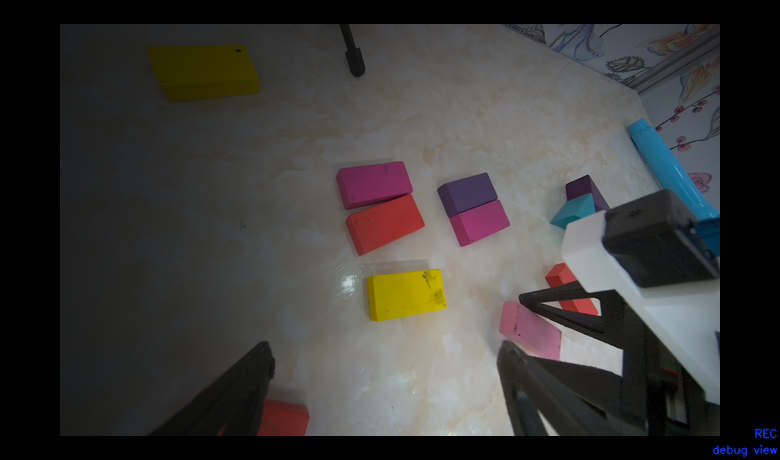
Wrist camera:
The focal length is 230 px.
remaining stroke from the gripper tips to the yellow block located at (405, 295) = 2.8 inches
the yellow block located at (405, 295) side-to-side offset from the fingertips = 0.6 inches right
